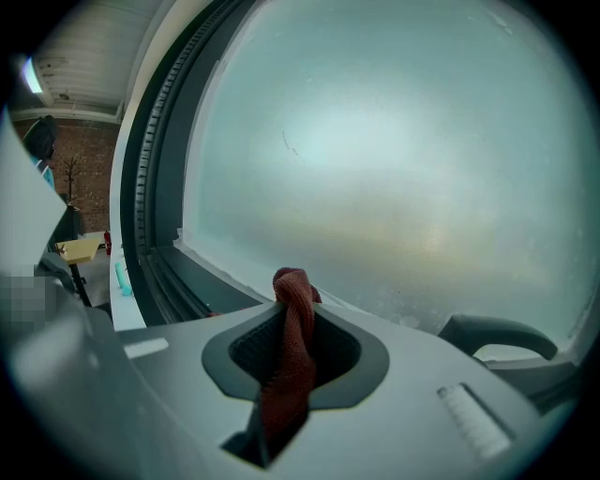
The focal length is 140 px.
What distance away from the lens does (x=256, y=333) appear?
6.4 centimetres

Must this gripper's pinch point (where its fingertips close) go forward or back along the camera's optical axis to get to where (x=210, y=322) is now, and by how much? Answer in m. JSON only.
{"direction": "back", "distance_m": 0.046}

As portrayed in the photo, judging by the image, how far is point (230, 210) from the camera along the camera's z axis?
15.7 centimetres

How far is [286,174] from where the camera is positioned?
4.67 inches

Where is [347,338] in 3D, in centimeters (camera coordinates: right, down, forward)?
(2.4, 5.4, 6.1)

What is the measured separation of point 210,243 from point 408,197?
230mm

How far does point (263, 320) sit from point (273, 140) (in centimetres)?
14.8

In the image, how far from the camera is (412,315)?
8.1 cm

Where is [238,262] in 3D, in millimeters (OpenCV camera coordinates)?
(-72, 34, 159)

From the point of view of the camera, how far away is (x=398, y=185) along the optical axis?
0.267ft

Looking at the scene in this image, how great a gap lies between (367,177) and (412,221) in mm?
43

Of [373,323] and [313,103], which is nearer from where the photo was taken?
[373,323]

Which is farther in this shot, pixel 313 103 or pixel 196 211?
pixel 196 211

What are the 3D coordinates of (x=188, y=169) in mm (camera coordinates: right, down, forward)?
(-198, -116, 203)

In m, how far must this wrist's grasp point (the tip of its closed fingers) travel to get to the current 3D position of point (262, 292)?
0.052

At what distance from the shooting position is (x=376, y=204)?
0.090 metres

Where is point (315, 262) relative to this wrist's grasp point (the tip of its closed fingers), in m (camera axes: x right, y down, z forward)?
(0.020, -0.030, 0.008)

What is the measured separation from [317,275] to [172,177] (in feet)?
0.934

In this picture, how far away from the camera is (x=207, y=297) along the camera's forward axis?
0.126 m

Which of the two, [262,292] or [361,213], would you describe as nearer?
[361,213]

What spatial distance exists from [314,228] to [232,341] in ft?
0.297

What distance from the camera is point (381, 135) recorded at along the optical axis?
3.20 inches

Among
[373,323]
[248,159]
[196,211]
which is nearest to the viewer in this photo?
[373,323]

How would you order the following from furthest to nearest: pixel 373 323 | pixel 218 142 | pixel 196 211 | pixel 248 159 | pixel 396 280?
pixel 196 211 > pixel 218 142 > pixel 248 159 > pixel 396 280 > pixel 373 323

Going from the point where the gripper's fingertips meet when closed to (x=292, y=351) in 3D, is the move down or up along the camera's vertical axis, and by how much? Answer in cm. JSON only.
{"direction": "down", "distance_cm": 2.5}

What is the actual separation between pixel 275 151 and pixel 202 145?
0.163 metres

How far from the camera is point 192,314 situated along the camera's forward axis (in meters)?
0.107
